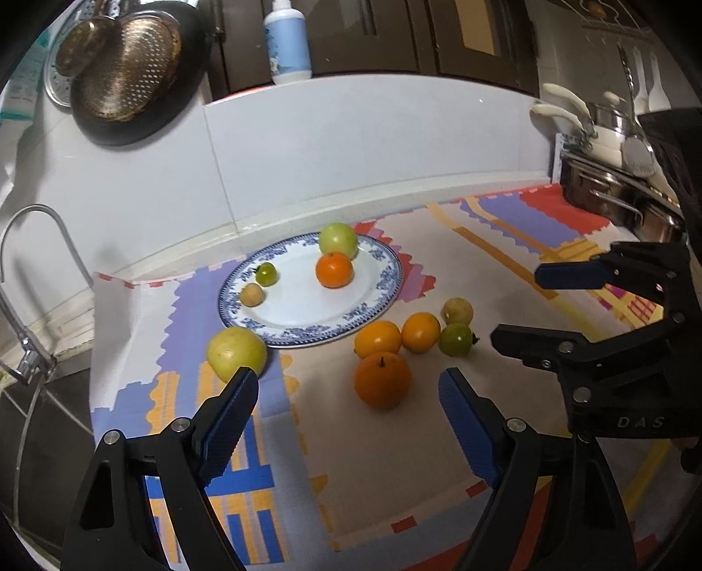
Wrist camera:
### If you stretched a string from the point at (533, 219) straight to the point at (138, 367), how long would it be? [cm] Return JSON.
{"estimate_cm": 64.3}

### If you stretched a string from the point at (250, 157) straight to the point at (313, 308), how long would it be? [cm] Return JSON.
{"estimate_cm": 23.4}

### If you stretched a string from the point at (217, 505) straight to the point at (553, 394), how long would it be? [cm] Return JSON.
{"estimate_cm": 26.4}

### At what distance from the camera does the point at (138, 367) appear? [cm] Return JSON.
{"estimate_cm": 24.0}

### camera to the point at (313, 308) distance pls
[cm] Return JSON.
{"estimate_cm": 27.6}

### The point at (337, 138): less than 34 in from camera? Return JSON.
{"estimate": true}

